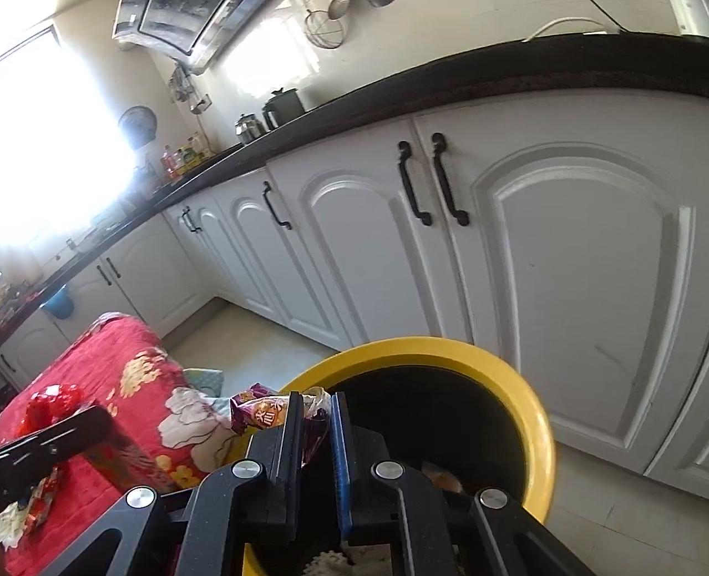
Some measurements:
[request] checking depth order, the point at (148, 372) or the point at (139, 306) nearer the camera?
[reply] The point at (148, 372)
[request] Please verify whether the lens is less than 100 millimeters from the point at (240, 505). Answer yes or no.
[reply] Yes
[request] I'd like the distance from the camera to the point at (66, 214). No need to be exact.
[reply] 1580 millimeters
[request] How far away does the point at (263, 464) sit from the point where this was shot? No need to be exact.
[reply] 76 millimeters
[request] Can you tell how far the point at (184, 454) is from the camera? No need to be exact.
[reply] 225 millimeters
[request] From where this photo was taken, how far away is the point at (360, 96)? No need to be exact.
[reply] 394 millimeters
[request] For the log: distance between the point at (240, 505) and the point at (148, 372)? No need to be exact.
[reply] 343 millimeters
